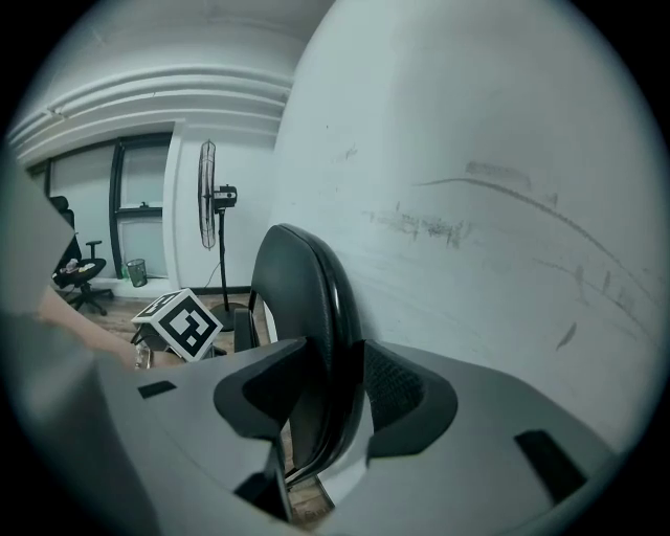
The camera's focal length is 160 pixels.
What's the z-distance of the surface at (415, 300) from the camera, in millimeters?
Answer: about 109 millimeters
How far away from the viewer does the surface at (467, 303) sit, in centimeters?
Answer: about 7.7 centimeters
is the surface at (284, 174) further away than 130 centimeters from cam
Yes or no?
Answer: no
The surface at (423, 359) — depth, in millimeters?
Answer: about 71 millimeters
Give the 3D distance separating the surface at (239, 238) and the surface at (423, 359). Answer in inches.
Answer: about 70.8 inches
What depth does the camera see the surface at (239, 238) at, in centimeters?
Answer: about 150.3 centimeters
